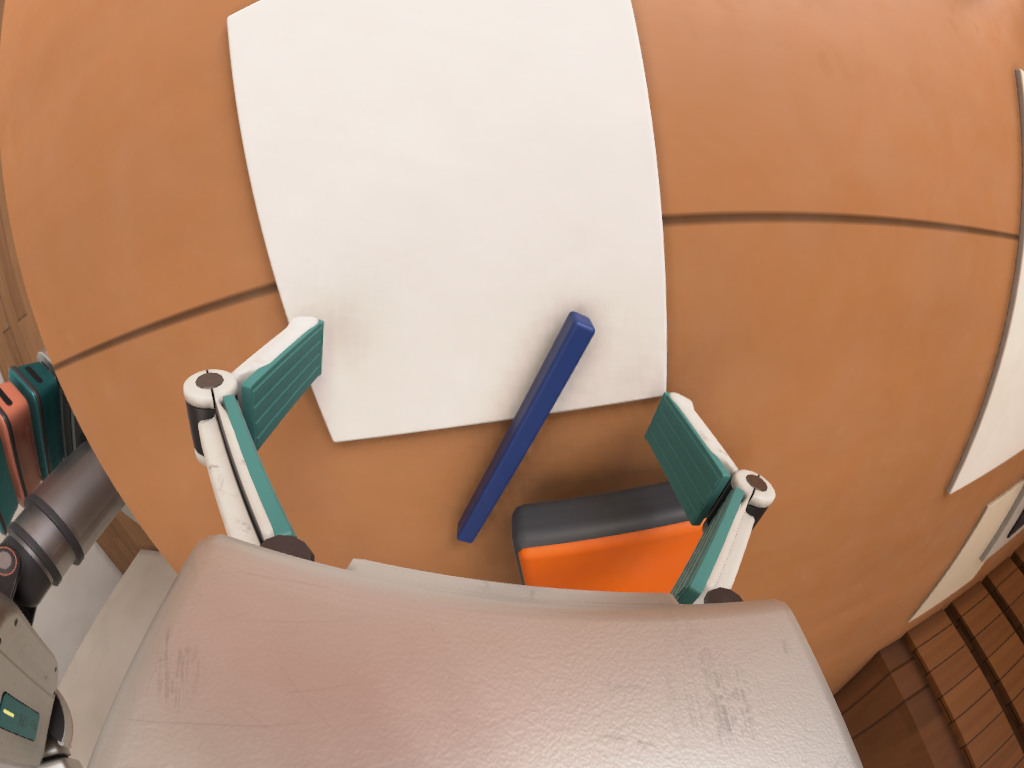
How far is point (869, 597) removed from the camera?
0.339 m

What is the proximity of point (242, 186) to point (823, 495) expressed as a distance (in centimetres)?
39.5

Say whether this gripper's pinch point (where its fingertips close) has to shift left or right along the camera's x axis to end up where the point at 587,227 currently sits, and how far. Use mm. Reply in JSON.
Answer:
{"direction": "right", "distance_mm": 37}

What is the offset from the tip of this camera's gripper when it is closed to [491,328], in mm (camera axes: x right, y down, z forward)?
(-2, -23, 7)

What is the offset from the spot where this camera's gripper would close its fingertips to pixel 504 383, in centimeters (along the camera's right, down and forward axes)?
(0.4, 0.1, 1.9)

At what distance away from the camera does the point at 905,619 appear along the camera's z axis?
1.366ft

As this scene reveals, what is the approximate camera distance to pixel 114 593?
1.275 metres

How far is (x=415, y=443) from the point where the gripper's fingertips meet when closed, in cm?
6.5

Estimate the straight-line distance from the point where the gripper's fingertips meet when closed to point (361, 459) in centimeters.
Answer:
9.4

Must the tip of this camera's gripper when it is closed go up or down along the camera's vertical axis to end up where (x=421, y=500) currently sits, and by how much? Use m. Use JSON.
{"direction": "down", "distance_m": 0.066}

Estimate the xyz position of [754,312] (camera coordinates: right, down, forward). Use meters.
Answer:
(0.117, -0.035, 0.181)

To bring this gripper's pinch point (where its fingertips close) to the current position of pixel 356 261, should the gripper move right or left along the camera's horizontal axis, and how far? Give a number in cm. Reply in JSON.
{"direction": "left", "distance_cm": 5.8}

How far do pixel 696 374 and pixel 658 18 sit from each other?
0.544ft

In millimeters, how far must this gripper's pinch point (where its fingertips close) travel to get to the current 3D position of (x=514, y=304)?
33

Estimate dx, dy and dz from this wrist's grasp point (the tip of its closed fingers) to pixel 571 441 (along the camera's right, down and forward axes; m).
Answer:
(0.037, 0.030, 0.039)

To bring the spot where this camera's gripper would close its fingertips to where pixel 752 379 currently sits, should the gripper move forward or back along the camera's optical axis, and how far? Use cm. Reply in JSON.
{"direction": "forward", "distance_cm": 2.5}

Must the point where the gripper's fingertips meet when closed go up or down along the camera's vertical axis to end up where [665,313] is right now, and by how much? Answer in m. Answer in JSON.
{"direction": "up", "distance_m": 0.030}

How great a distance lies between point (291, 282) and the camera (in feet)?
0.546

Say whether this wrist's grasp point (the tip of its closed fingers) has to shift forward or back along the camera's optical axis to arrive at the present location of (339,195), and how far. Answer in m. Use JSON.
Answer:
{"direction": "back", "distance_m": 0.022}

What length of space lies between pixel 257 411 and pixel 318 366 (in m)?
0.052
